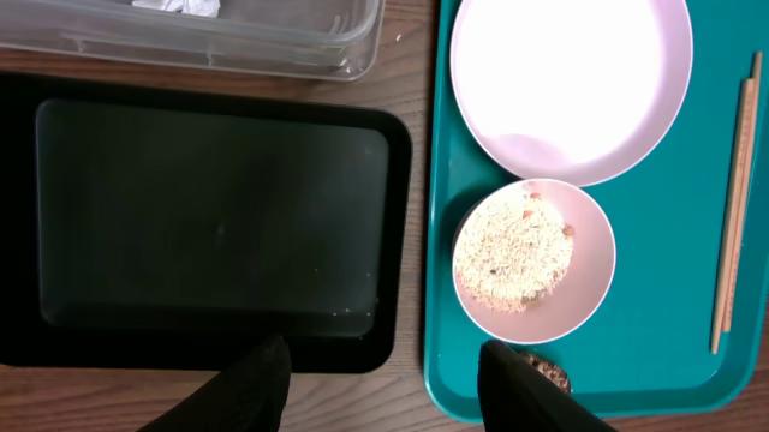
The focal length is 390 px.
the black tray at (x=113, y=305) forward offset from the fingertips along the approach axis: 0.160 meters
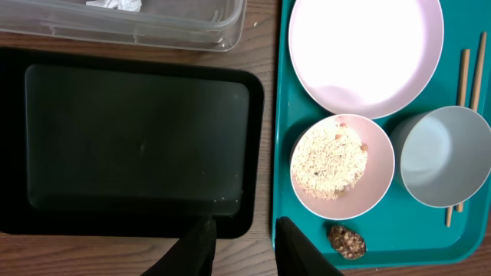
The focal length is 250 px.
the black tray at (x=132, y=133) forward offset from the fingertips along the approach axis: 0.191 meters
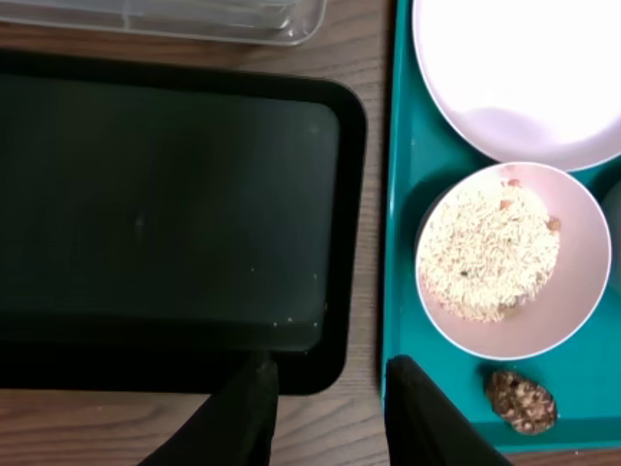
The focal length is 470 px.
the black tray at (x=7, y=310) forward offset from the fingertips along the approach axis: 0.162 meters
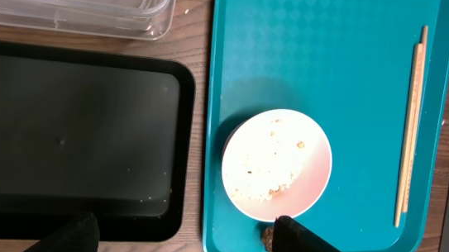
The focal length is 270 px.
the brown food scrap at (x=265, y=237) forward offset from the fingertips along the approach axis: 0.162 meters
